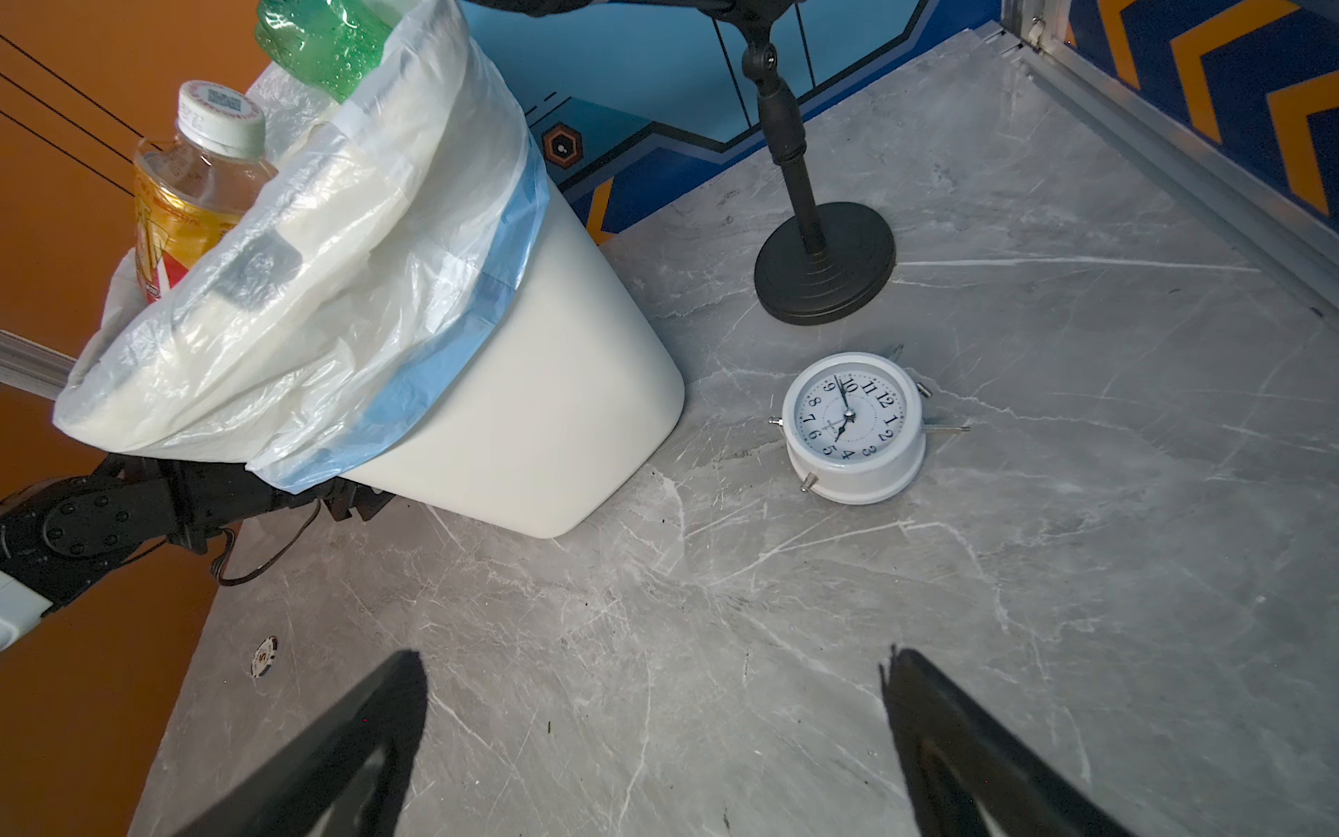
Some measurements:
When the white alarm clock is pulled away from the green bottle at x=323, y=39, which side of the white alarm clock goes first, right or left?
Right
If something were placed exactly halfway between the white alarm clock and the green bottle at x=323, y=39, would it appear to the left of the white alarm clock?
Yes
